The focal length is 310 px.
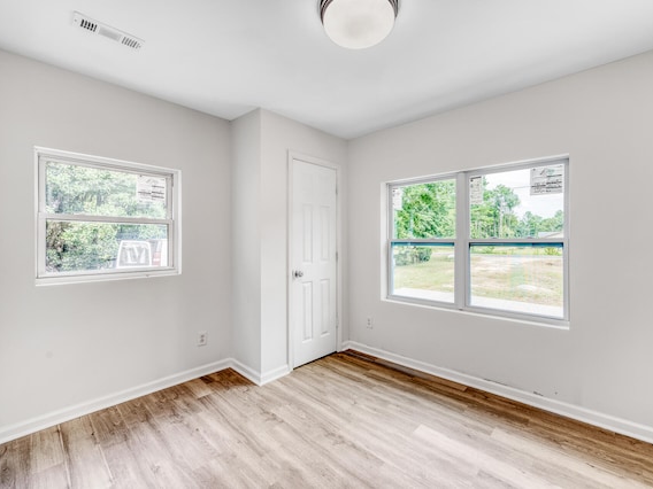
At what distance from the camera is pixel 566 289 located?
230 cm

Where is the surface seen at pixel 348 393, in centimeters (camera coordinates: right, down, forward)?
(20, 127, 263)

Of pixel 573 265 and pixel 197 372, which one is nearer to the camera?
pixel 573 265

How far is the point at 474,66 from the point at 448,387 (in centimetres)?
256

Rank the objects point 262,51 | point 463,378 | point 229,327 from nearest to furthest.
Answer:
point 262,51 → point 463,378 → point 229,327

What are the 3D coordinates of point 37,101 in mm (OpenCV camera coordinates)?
(-1963, -974, 2193)

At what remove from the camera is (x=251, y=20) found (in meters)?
1.72

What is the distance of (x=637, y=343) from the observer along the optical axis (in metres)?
1.96

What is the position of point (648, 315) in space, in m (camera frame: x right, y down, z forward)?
(2.09, 0.46, 1.91)

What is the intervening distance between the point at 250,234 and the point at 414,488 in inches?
89.3

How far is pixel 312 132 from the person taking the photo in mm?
3308

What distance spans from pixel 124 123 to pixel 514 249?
11.1 ft

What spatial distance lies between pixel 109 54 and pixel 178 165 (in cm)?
94

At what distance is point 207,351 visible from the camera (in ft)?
10.1

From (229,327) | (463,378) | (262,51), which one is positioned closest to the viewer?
(262,51)

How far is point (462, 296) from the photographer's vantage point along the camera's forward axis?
9.33ft

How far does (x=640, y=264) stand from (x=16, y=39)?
4161 millimetres

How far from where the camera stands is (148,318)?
2.69 meters

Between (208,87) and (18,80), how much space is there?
116 cm

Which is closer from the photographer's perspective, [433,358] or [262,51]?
[262,51]

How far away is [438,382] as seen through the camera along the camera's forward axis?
2769 mm

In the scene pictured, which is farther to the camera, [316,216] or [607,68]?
[316,216]

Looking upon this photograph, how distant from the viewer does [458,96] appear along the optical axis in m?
2.55
